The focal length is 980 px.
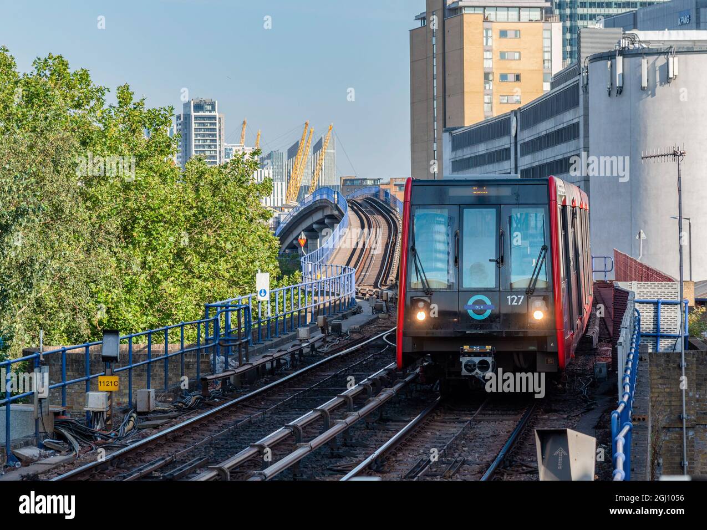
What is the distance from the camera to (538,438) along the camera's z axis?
782 centimetres

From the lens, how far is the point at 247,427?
1420 cm

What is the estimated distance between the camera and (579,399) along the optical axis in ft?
51.2

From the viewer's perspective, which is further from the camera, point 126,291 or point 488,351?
point 126,291

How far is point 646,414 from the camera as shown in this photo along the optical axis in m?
12.8

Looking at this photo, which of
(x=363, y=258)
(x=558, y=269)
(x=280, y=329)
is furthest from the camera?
(x=363, y=258)

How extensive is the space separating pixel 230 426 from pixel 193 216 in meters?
32.7

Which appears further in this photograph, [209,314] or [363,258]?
[363,258]

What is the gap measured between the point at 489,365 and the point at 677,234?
176 ft

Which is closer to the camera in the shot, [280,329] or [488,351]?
[488,351]

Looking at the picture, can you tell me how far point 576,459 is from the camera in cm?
786

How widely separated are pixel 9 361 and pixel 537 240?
739cm

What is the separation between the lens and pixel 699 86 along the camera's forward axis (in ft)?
213

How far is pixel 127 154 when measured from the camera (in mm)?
44417

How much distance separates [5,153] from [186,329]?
1164 centimetres

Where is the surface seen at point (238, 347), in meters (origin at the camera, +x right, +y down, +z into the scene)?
(-2.12, 1.52, 18.14)

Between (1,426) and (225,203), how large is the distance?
32632 millimetres

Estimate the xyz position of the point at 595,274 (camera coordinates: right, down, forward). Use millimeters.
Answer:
(12621, 478, 51275)

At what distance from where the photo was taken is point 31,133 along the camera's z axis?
32.5 meters

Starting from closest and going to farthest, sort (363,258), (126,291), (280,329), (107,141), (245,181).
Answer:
(280,329)
(126,291)
(107,141)
(245,181)
(363,258)

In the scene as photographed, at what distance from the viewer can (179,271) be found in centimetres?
4080

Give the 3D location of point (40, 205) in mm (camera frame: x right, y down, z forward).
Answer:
(-8820, -1665, 27670)

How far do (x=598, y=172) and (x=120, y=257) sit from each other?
40832 millimetres
